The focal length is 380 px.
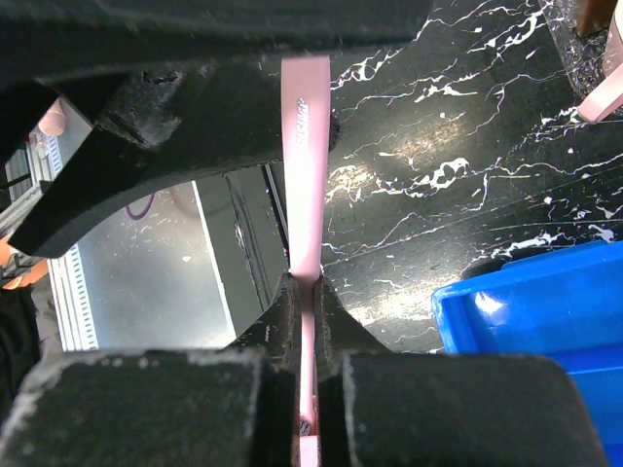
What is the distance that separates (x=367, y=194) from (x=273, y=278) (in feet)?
0.564

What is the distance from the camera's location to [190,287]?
1.941 ft

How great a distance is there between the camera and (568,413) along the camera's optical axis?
0.103ft

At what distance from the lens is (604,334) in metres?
0.337

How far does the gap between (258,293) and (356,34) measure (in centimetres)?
47.7

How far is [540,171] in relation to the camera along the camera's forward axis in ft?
1.194

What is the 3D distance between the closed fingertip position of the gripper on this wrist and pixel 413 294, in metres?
0.301

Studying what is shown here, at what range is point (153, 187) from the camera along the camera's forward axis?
0.452 ft

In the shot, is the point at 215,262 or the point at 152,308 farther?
the point at 152,308

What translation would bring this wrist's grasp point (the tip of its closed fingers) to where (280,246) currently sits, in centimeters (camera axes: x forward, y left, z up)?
(35.9, 4.4, 0.7)

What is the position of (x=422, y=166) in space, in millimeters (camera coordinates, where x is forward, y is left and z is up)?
(419, -118, 78)

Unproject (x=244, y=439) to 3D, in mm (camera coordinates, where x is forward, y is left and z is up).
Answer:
(31, 6, -17)

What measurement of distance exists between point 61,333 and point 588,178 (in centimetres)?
91.8

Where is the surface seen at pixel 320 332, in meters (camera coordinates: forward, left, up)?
(0.091, -0.001, -0.023)

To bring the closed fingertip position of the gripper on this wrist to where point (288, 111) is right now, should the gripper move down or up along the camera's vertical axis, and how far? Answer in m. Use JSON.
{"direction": "up", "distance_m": 0.056}

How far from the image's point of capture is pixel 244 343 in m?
0.083

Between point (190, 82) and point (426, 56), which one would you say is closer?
point (190, 82)

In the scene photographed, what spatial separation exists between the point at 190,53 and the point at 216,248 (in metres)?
0.515

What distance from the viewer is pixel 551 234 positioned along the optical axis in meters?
0.360

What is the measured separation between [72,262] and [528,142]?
807 millimetres

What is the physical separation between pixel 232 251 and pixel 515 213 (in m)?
0.364

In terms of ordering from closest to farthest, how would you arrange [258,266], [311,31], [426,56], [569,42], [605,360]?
[311,31]
[605,360]
[569,42]
[426,56]
[258,266]

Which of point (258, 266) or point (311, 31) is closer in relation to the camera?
point (311, 31)

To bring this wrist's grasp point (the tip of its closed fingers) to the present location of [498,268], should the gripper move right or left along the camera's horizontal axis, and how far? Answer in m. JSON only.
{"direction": "right", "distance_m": 0.187}

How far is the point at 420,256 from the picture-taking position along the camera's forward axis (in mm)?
421

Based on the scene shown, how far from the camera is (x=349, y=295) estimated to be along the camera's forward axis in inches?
18.21

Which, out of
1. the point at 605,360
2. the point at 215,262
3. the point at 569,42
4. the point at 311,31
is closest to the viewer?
the point at 311,31
